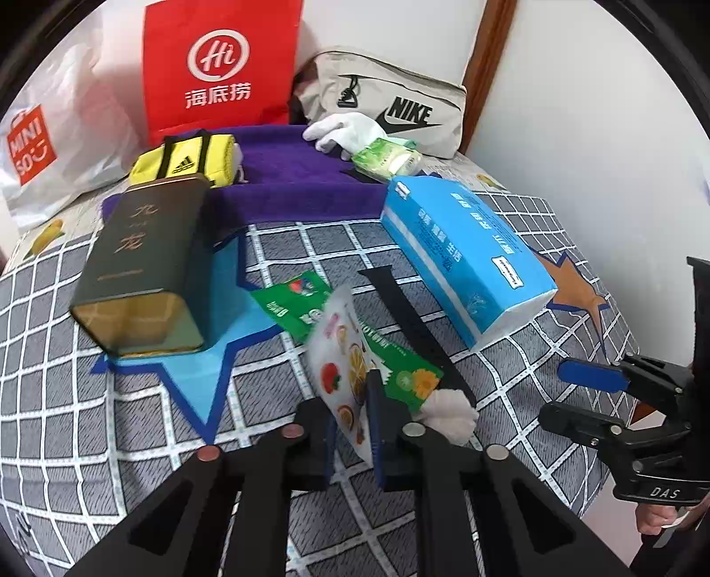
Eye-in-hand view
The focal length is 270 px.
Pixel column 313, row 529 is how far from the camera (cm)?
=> 10.4 cm
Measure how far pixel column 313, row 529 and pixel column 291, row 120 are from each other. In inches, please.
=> 20.0 in
